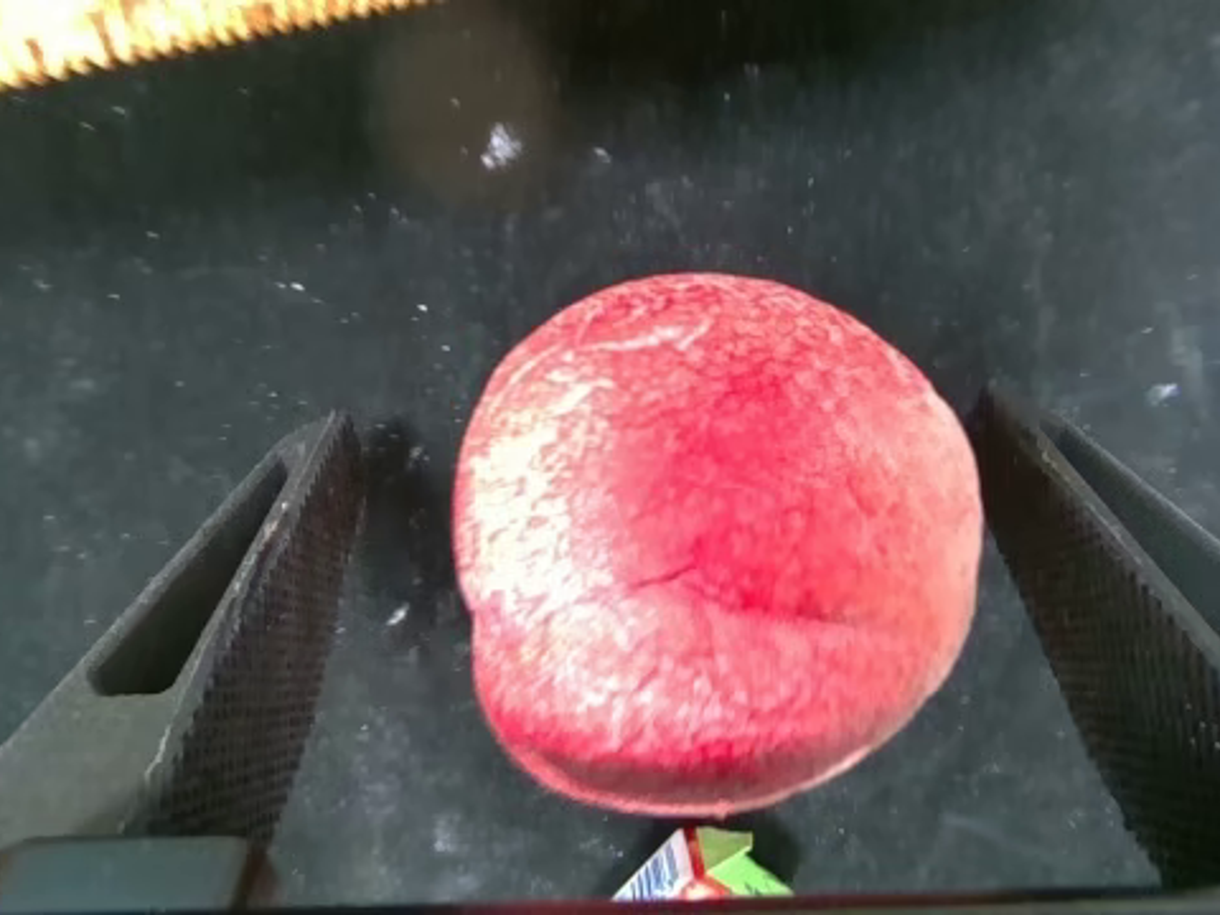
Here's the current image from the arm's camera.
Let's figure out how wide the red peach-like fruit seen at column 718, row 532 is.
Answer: ~5.7 centimeters.
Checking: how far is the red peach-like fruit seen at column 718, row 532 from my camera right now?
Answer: ~7.7 centimeters.
